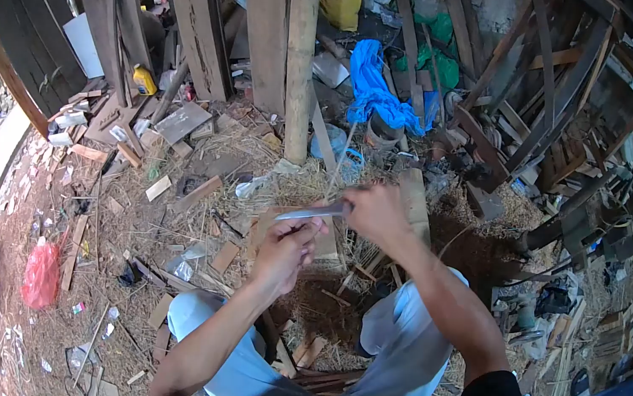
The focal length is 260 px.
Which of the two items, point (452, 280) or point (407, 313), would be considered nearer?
point (452, 280)

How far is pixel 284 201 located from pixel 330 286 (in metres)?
0.328

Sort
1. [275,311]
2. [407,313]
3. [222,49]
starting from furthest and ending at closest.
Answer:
[222,49]
[275,311]
[407,313]

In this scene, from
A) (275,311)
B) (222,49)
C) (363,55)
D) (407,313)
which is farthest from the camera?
(222,49)

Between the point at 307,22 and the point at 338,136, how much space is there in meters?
0.471

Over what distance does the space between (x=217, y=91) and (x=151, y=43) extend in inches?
29.91

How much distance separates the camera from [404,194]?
32.25 inches

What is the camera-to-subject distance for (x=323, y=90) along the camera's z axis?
110.1cm

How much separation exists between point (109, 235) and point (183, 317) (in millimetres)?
873

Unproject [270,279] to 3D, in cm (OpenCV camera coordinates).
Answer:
(-5.5, 10.0, 30.1)

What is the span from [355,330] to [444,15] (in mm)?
1355

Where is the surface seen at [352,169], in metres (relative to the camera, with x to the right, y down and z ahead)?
(0.136, -0.106, 0.962)

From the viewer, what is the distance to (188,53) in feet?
3.255

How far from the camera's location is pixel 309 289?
0.781m

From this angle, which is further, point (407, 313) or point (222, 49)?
point (222, 49)

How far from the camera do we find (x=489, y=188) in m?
0.939

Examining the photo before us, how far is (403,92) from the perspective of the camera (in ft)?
3.419

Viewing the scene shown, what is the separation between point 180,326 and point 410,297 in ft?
1.235

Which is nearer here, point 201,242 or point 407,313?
point 407,313

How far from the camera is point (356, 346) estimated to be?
0.734 metres

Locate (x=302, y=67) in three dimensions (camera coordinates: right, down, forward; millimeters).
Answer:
(-42, -407, 743)

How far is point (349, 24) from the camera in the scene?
849mm

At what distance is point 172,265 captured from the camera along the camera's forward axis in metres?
0.836
